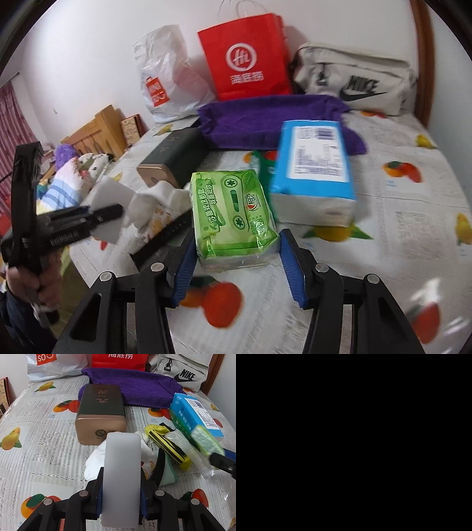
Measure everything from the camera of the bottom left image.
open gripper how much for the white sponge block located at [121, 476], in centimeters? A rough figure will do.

around 3 cm

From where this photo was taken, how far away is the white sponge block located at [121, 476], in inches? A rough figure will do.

around 3 in

